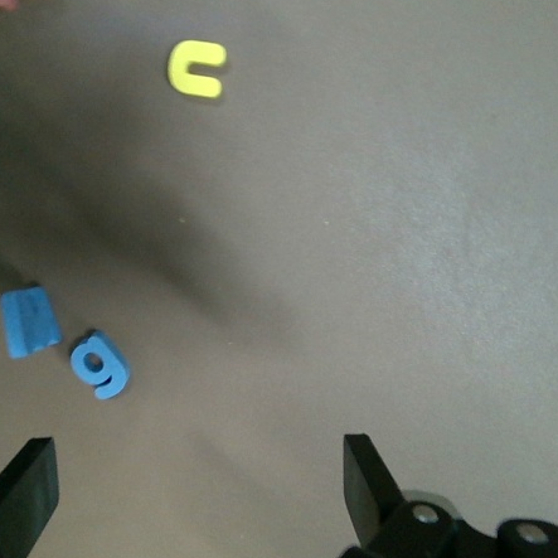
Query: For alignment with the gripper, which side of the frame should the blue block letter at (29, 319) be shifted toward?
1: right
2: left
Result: 1
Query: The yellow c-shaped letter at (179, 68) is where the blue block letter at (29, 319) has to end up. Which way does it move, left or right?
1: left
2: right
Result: 2
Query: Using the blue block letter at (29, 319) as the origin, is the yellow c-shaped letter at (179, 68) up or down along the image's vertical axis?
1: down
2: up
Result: 2
